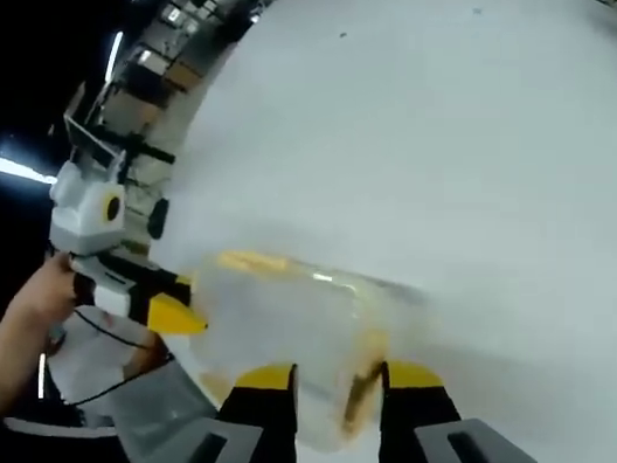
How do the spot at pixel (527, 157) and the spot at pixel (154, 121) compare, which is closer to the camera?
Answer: the spot at pixel (527, 157)
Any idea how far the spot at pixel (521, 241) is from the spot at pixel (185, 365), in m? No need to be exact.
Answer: ~0.48m
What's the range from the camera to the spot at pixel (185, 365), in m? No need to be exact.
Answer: ~0.34m
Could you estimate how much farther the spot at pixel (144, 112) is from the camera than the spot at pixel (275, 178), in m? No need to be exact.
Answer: ~3.78m
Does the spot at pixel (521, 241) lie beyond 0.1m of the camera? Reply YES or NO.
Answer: YES
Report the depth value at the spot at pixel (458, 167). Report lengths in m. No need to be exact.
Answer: ~0.16m
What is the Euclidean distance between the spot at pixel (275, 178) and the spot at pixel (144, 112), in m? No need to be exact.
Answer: ~5.81m
